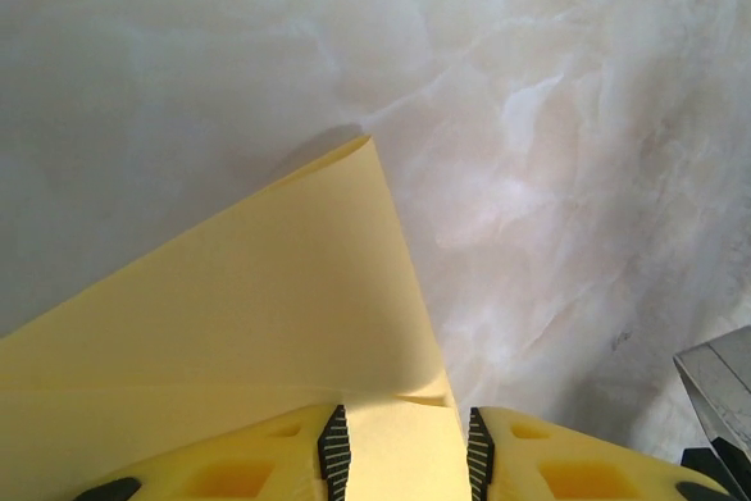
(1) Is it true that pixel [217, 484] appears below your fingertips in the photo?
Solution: Yes.
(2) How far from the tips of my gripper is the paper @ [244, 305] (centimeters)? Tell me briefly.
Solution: Close to 4.0 cm.
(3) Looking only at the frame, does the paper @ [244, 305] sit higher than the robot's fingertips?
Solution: Yes.
